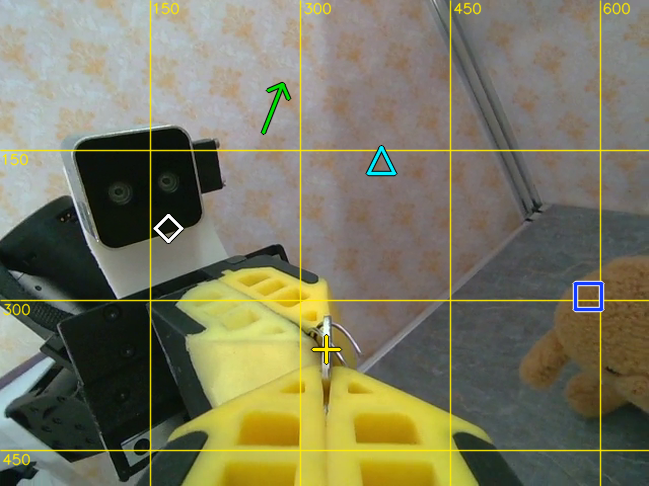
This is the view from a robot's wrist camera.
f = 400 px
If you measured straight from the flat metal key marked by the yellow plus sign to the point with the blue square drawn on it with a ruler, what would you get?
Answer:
31.9 centimeters
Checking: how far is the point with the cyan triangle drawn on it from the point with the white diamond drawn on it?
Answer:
61.3 centimeters
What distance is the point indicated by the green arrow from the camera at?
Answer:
64.5 centimeters
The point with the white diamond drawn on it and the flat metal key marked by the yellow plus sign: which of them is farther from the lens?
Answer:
The point with the white diamond drawn on it
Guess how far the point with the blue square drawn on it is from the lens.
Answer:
32.4 centimeters
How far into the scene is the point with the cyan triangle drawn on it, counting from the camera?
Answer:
73.4 centimeters
